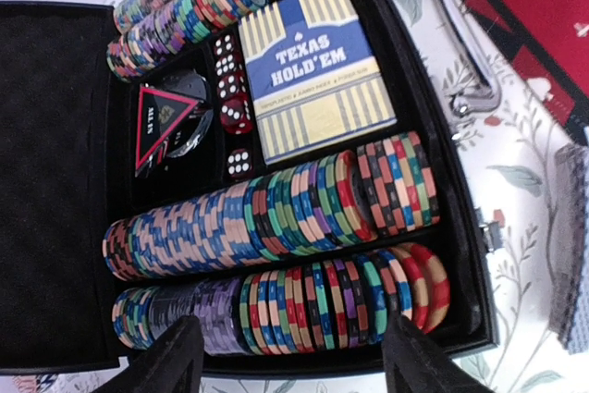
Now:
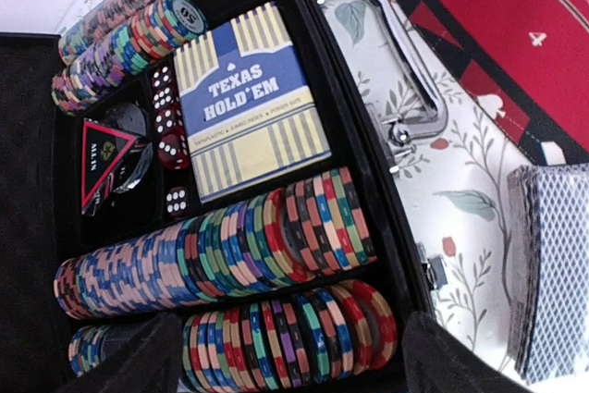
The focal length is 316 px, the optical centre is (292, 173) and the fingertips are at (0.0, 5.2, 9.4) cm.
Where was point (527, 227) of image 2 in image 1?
[573, 201]
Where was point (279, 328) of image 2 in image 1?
[342, 284]
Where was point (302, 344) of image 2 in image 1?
[364, 300]
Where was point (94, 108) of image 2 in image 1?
[151, 75]
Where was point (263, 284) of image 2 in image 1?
[329, 241]
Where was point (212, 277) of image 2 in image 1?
[279, 233]
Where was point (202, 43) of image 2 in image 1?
[269, 14]
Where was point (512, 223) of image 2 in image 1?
[558, 198]
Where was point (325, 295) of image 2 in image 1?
[387, 254]
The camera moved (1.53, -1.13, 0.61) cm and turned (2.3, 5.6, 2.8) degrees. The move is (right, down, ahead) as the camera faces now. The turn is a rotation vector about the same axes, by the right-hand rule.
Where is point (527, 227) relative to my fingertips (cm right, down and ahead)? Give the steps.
Match in image 1: (573, 201)
Lens distortion: too large to triangulate
Depth by eye ≈ 9.9 cm
Right of the camera ≈ 9.2 cm
Down from the camera ≈ 2.1 cm
Offset = (right, down, depth) - fingertips = (9.2, 2.1, 9.9) - (0.0, 5.2, 9.4) = (9.2, -3.1, 0.5) cm
Would closing now pinch that exact spot? no
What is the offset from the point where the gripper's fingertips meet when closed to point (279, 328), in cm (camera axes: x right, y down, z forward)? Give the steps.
Match in image 1: (342, 284)
Lens distortion: too large to triangulate
Depth by eye ≈ 10.8 cm
Right of the camera ≈ -0.5 cm
Down from the camera ≈ 5.8 cm
Offset = (right, down, depth) - fingertips = (-0.5, 5.8, 10.8) - (0.0, 5.2, 9.4) = (-0.5, 0.6, 1.4) cm
Would closing now pinch that exact spot? maybe
